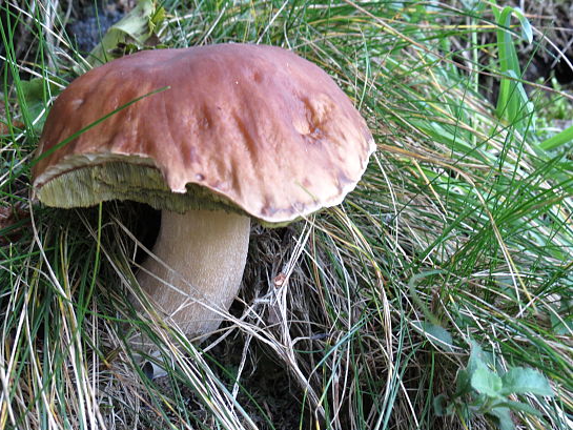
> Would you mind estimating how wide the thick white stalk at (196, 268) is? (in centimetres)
About 4.9 centimetres.
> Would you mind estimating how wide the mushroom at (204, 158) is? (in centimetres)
About 15.0 centimetres.
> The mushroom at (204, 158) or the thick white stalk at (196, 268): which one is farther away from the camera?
The thick white stalk is farther.
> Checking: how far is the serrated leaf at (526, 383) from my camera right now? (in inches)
Approximately 12.7 inches.
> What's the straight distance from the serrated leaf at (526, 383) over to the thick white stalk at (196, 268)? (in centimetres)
I get 16.9 centimetres.
